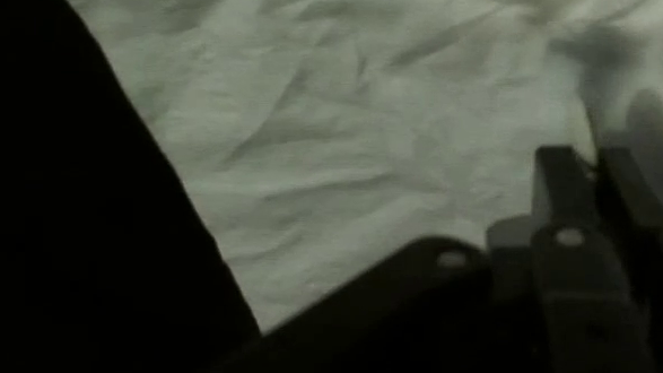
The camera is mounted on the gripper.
### Give me the range from the camera to the spot at pixel (x=528, y=107). Measure in inches.
The camera is 7.9 inches from the spot at pixel (x=528, y=107).

### Depth estimate for the spot at pixel (x=516, y=223), please. Measure in inches.
Maybe 8.2 inches.

### How far back from the lens is the spot at pixel (x=412, y=27) in inches?
7.7 inches.

### Give the depth of the spot at pixel (x=550, y=241) relative to the camera. Measure in inches.
4.9 inches.

